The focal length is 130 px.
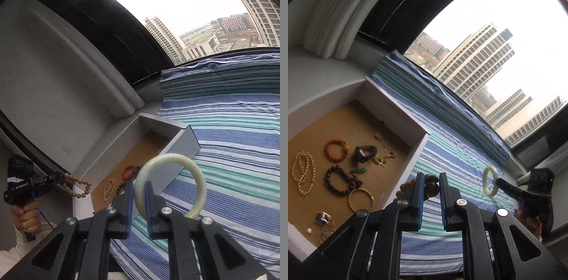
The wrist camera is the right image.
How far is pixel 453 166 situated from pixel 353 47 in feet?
2.69

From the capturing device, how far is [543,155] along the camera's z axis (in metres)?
1.17

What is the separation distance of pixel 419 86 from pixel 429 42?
30.8 cm

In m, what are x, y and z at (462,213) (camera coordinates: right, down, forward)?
(0.021, 0.044, 0.068)

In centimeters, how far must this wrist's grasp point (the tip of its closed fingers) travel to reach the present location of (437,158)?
43.2

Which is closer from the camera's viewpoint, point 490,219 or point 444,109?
point 490,219

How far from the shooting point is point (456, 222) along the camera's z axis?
63 millimetres

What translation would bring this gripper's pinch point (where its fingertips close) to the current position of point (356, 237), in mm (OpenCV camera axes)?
(-36, 9, -86)

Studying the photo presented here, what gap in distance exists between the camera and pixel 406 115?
16.77 inches

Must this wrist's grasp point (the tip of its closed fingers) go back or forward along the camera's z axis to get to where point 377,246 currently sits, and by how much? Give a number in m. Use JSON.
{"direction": "back", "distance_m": 0.088}

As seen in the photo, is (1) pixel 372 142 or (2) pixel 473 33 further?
(2) pixel 473 33

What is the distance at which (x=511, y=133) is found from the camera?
103.9 centimetres

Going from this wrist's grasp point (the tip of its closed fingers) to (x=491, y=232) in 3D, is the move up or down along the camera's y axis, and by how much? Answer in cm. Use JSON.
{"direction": "down", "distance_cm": 1.7}

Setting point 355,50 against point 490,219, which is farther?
point 355,50

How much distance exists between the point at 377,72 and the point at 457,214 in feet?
2.35

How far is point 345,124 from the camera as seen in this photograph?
0.36m

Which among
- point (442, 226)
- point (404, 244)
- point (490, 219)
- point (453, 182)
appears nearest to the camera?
point (490, 219)

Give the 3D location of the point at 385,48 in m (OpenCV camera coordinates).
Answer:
(-0.252, -0.535, 0.615)

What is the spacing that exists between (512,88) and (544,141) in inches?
31.32

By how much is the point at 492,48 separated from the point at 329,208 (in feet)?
3.44

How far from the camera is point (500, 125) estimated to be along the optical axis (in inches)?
39.38

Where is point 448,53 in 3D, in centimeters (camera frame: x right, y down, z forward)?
(12.0, -53.2, 69.1)

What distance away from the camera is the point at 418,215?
70 mm

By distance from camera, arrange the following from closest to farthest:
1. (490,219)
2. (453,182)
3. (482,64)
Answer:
(490,219)
(453,182)
(482,64)

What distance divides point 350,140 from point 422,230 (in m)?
0.33

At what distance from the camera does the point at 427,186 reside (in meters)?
0.11

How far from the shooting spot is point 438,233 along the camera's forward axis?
1.118 feet
